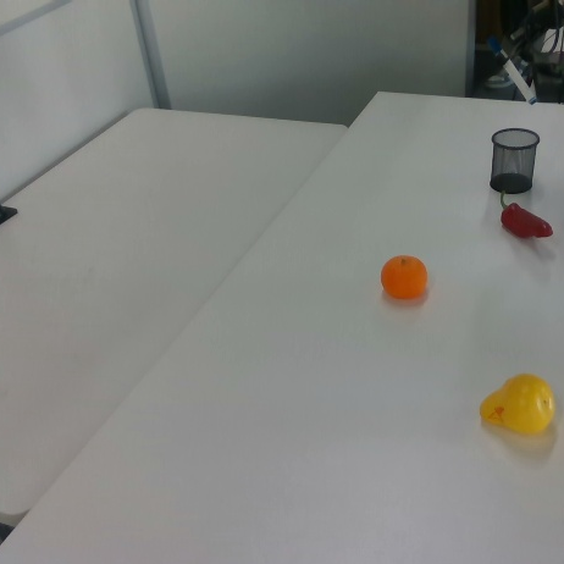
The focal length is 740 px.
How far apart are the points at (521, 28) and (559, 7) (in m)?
0.07
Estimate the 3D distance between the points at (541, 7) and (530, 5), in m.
0.03
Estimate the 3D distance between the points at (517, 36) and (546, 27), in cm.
4.8
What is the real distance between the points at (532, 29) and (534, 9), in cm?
3.4
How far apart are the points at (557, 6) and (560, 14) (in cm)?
1.4
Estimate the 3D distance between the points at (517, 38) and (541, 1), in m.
0.07
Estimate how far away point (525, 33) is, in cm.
125.3
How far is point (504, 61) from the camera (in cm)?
134.6
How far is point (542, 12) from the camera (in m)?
1.22
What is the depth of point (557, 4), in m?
1.21
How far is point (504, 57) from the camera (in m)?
1.33
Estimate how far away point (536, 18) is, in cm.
122.9
